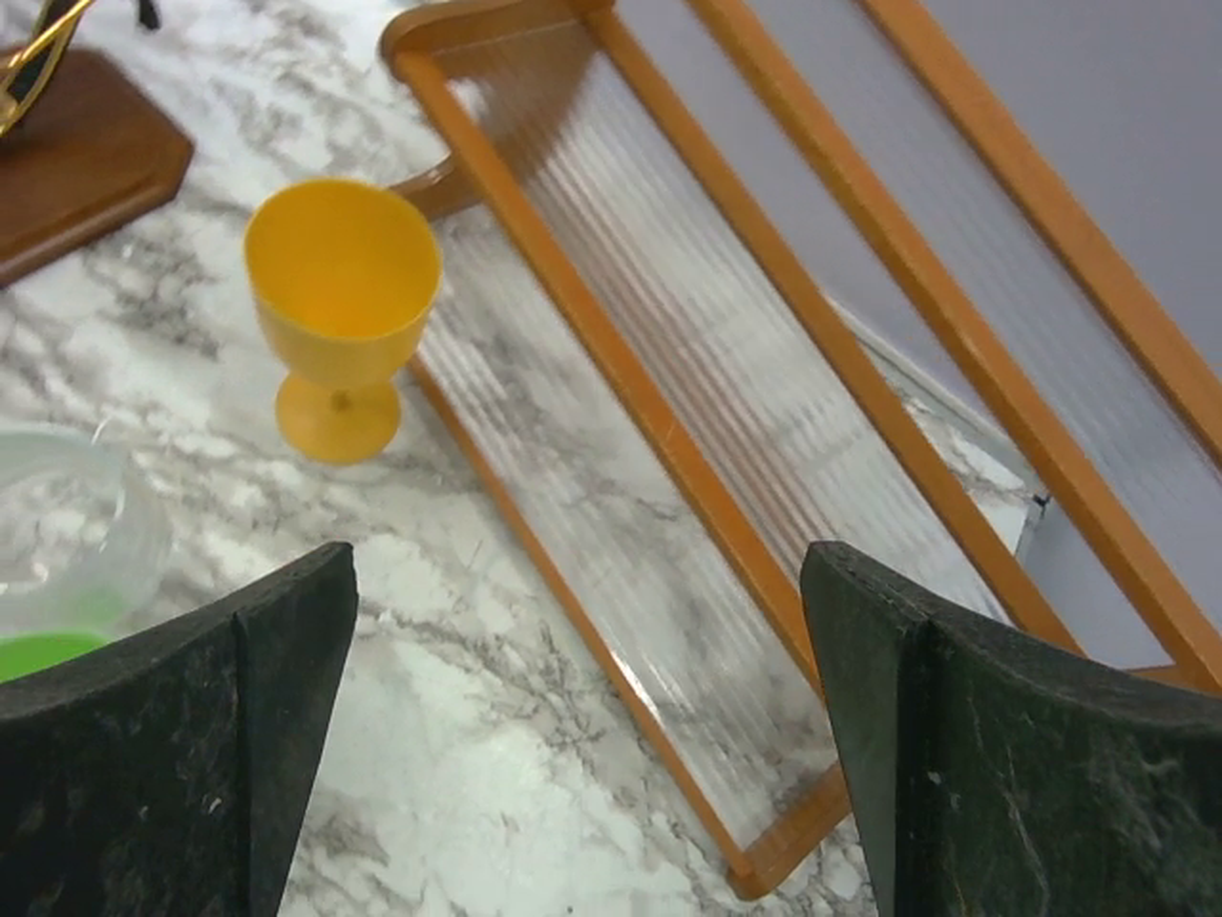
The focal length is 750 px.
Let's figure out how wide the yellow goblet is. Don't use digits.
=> eight centimetres
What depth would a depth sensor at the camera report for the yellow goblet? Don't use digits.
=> thirty-seven centimetres
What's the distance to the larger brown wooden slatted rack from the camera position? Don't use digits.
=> fifty-eight centimetres
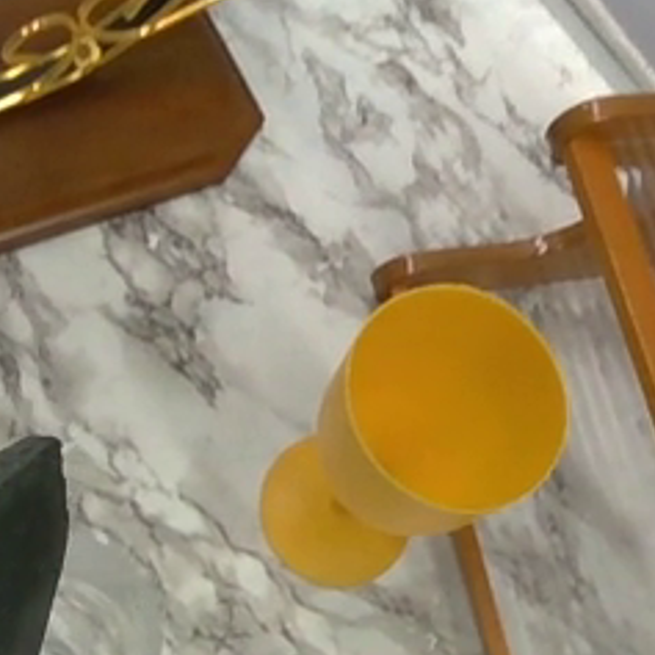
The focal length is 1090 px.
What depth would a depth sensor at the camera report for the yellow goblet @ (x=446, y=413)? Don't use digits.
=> forty-three centimetres
